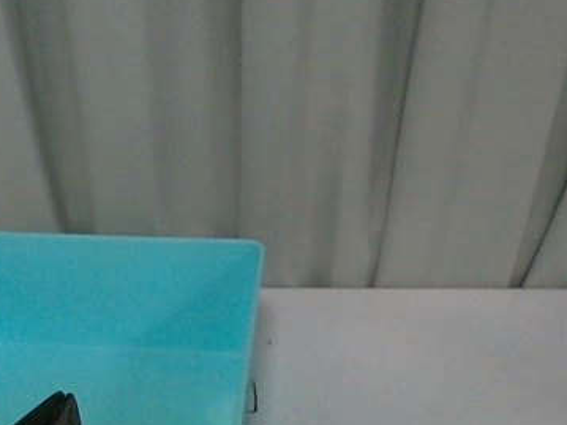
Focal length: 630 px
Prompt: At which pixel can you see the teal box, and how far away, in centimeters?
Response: (248,335), 39cm

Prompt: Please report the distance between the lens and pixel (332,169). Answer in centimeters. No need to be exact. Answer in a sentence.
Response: It's roughly 54cm from the lens.

